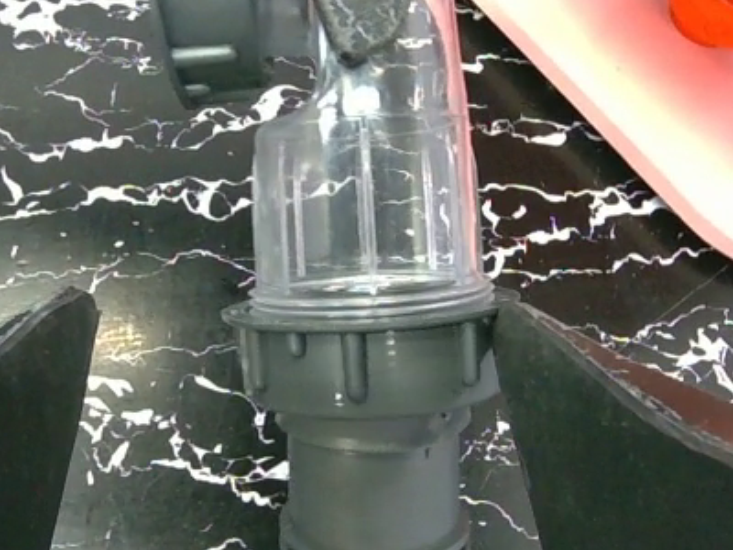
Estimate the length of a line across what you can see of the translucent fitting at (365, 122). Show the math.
Physical size ≈ 4.6 cm
Edge pixels: (260, 135), (465, 111)
Apparent size = √((465 - 260)² + (135 - 111)²) = 206 px
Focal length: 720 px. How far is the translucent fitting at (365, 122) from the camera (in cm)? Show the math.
Depth = focal length · physical size / apparent size = 720 · 4.6 / 206 = 16.1 cm
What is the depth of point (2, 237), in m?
0.381
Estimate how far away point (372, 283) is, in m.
0.145
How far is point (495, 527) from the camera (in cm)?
36.5
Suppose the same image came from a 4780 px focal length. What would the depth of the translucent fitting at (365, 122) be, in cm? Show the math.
Depth = focal length · physical size / apparent size = 4780 · 4.6 / 206 = 106.7 cm
